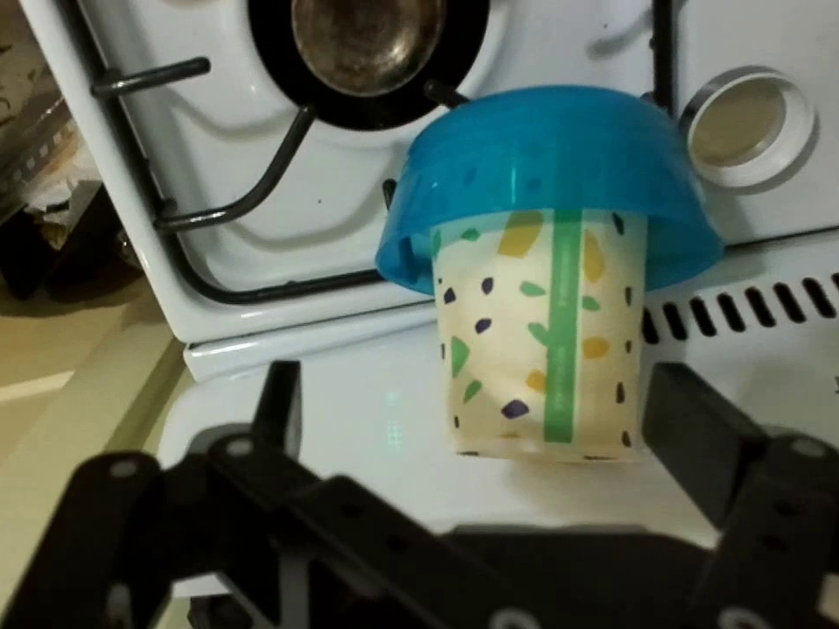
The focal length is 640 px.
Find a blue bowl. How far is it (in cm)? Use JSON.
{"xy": [574, 147], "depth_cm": 20.3}
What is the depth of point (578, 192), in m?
0.198
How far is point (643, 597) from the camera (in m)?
0.084
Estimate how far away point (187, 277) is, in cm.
32.2
